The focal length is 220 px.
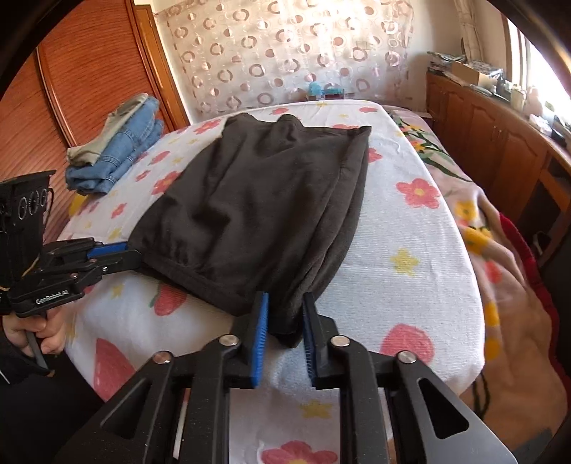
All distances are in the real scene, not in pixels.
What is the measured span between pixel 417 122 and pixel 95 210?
1363 millimetres

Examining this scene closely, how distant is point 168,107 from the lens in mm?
1076

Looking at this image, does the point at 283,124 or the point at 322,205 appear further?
the point at 283,124

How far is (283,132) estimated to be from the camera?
10.77 inches

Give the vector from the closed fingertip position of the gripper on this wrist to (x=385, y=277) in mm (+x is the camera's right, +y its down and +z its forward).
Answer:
(65, -16, 5)

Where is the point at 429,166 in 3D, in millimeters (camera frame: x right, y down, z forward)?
(457, -248, 560)

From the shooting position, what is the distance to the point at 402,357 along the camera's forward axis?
0.211 feet

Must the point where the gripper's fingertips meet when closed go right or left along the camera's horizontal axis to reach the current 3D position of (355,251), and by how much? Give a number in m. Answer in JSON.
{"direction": "right", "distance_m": 0.049}

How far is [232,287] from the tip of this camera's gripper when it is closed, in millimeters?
43

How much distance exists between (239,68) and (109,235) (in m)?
2.087

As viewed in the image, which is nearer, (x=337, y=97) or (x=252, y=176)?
(x=252, y=176)

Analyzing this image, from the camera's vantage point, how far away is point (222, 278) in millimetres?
157

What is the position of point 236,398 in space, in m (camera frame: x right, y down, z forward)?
(-0.025, 0.083, 0.100)

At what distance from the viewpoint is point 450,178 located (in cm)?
50.4

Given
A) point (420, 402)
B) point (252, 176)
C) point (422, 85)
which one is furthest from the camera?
point (422, 85)

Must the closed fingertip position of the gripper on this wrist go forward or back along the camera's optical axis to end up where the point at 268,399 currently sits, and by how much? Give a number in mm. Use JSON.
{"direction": "back", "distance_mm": 32}

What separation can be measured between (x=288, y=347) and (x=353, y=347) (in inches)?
2.24

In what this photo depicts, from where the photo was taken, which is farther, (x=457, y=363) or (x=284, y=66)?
(x=284, y=66)

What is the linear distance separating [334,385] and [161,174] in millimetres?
354

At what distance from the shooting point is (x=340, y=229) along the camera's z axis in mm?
164

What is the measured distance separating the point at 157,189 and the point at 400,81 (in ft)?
7.052

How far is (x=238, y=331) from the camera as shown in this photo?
0.285 feet

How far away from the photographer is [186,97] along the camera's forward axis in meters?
1.797

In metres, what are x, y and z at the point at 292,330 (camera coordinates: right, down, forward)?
(0.005, 0.047, 0.120)

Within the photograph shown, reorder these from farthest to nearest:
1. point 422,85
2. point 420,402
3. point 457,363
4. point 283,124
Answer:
point 422,85 > point 283,124 > point 457,363 > point 420,402

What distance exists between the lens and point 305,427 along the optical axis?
84 mm

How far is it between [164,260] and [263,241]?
0.084 metres
